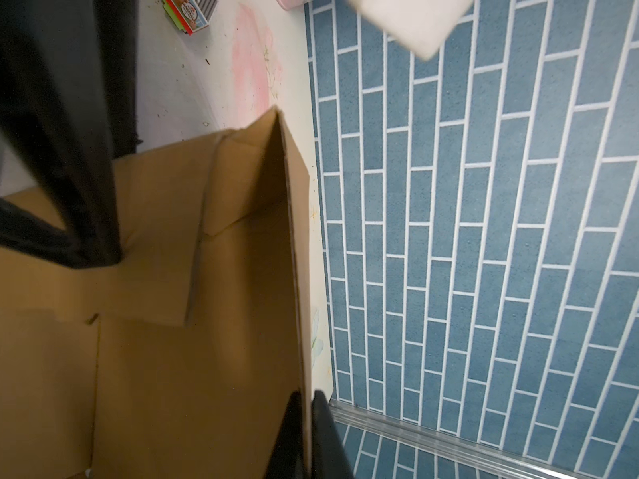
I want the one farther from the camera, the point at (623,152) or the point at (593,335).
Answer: The point at (593,335).
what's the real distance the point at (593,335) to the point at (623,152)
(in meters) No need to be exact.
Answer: 0.27m.
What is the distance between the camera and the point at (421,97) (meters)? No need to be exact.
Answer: 0.46m.
